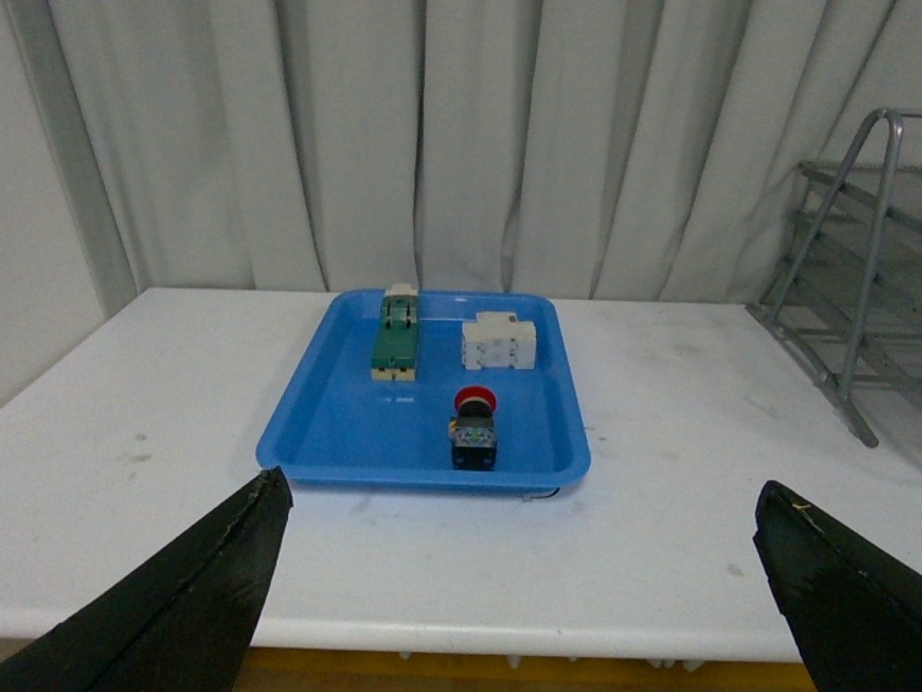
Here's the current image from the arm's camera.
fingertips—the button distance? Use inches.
14.6

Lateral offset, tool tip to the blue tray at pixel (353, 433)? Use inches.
left 4.1

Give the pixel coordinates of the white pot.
white pot not found

